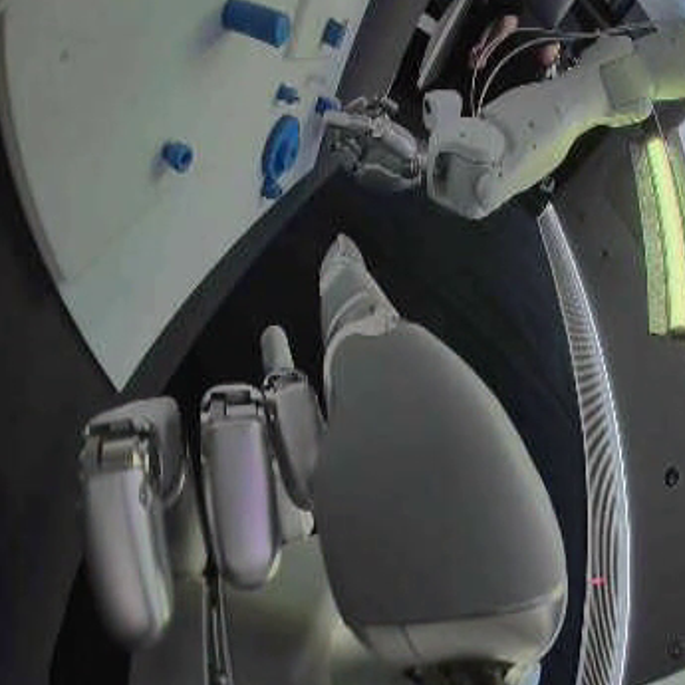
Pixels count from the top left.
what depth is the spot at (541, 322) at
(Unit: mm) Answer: 1467 millimetres.
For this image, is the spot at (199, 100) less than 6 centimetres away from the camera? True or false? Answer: False.
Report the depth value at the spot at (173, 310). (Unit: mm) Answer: 234 millimetres.
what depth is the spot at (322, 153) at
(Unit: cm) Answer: 48.6 centimetres.
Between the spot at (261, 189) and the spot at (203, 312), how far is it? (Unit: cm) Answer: 14.5 centimetres.
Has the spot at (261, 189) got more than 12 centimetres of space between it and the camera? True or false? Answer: True.
